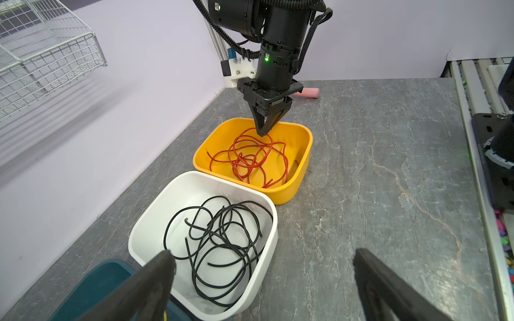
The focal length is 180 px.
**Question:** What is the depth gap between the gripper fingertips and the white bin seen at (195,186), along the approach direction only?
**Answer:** 10.4 in

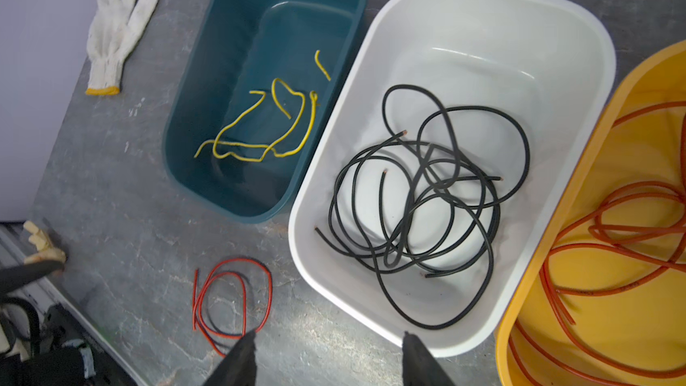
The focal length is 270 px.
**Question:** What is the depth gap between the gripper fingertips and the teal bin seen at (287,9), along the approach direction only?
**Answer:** 12.4 in

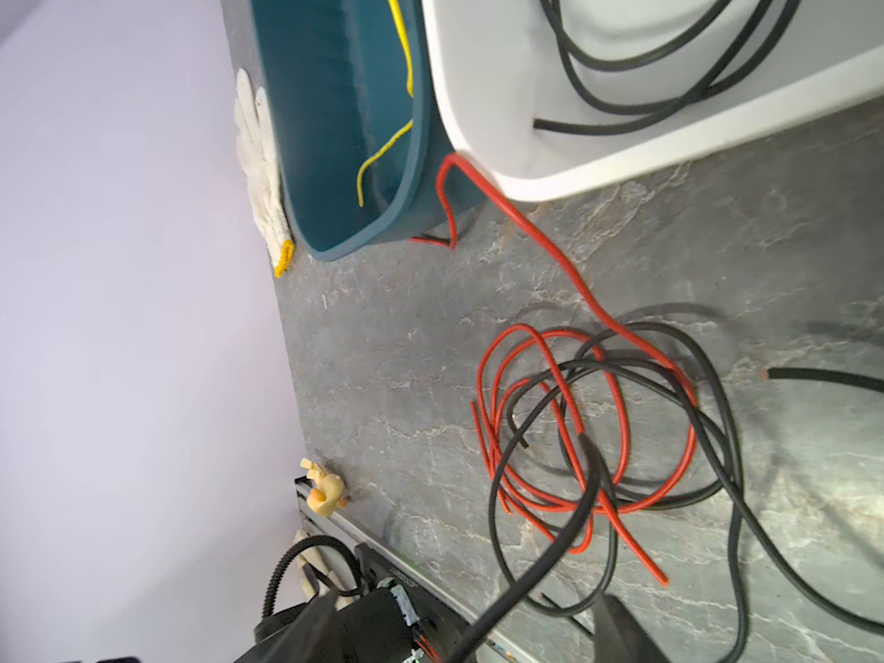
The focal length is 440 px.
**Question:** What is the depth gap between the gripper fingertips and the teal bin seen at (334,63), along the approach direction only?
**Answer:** 11.3 in

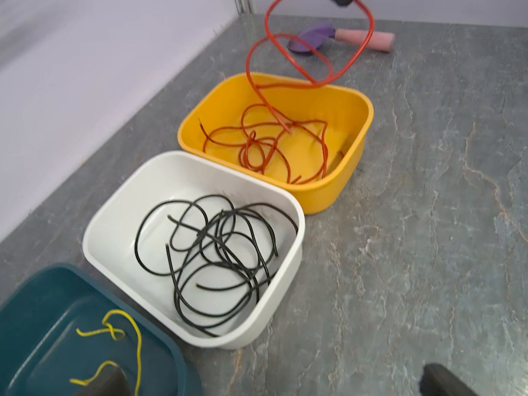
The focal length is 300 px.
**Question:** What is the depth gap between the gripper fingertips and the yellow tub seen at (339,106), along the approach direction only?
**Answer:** 13.9 in

